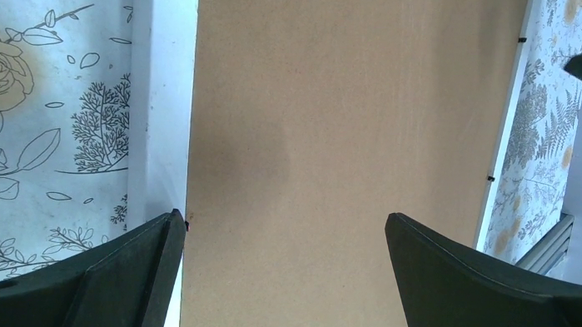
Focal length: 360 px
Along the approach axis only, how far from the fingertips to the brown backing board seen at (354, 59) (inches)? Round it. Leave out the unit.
4

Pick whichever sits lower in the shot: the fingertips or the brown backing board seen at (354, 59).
the fingertips

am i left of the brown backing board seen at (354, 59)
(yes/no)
yes

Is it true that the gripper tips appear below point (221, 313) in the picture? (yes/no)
no

